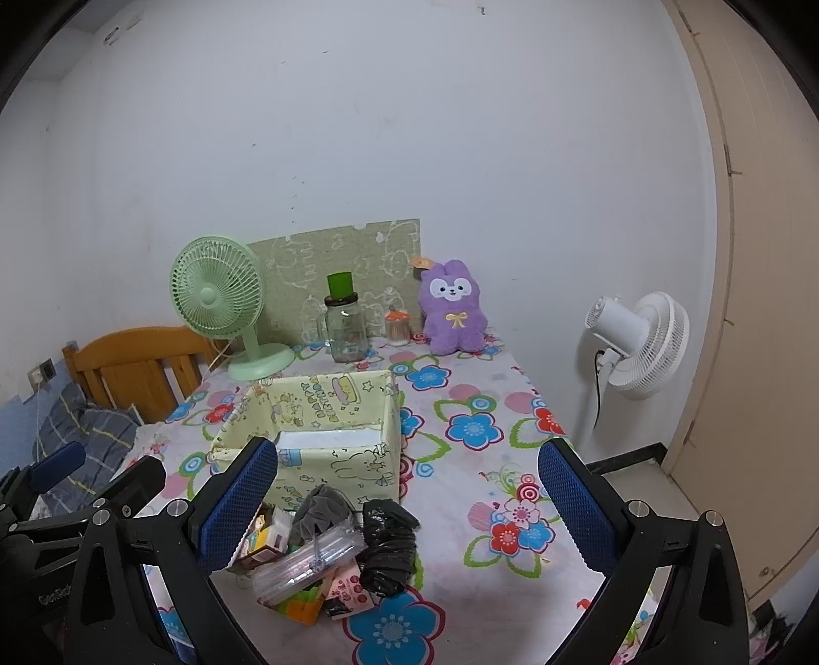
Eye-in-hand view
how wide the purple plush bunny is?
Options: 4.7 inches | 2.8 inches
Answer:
4.7 inches
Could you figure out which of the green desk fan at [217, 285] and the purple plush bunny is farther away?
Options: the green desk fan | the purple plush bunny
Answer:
the purple plush bunny
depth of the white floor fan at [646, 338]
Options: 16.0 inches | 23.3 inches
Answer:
23.3 inches
